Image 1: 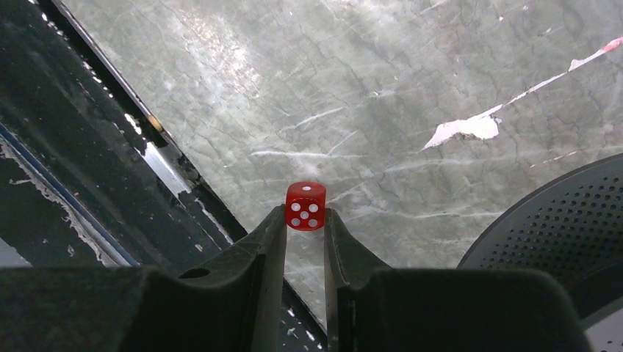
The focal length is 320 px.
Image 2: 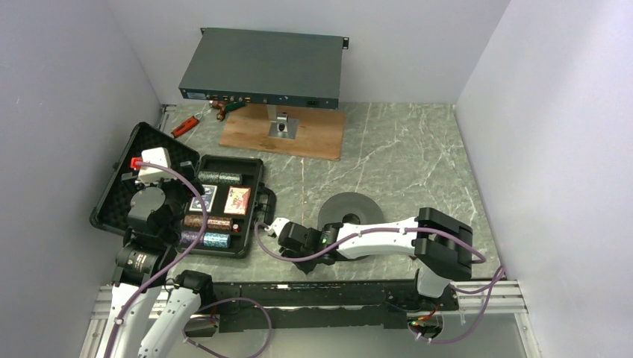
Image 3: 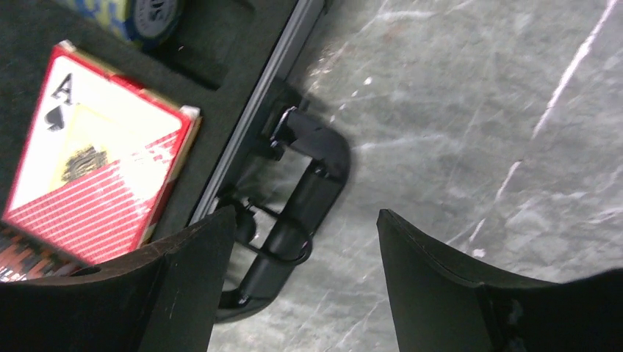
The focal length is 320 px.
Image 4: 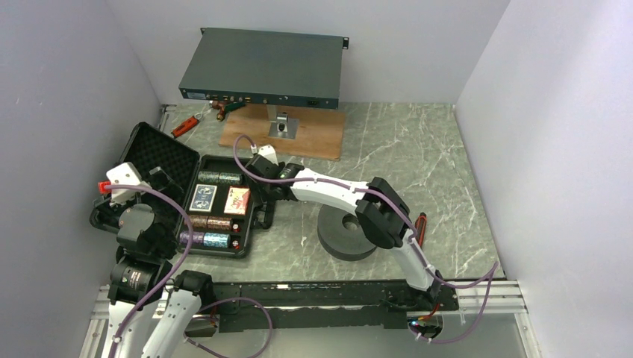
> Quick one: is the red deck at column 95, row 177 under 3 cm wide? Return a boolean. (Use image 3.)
False
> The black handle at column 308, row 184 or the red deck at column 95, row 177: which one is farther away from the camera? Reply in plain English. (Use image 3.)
It's the black handle.
